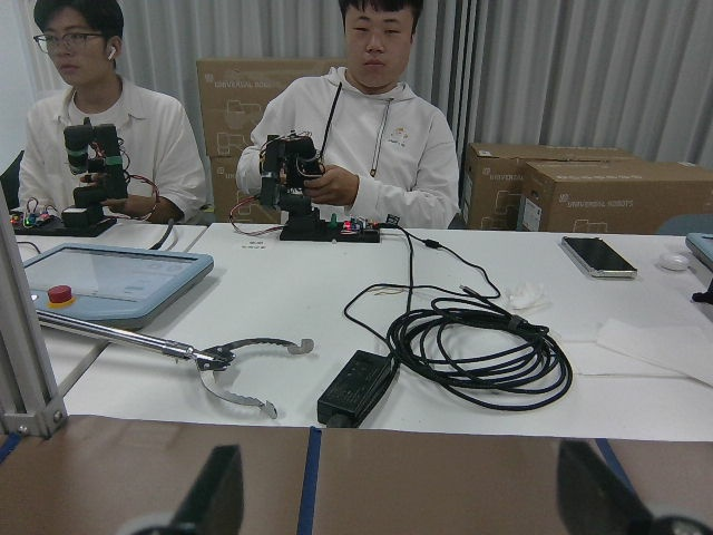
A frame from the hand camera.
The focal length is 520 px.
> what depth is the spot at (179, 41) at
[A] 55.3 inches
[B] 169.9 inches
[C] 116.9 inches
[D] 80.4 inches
C
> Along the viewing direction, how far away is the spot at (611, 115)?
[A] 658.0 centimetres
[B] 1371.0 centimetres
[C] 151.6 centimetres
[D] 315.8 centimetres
D
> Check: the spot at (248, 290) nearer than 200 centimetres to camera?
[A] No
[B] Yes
B
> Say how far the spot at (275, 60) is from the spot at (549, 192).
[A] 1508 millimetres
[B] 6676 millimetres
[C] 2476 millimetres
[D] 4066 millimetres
A
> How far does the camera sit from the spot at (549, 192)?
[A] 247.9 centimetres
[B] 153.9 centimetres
A
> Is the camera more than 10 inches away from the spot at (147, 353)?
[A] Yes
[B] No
A
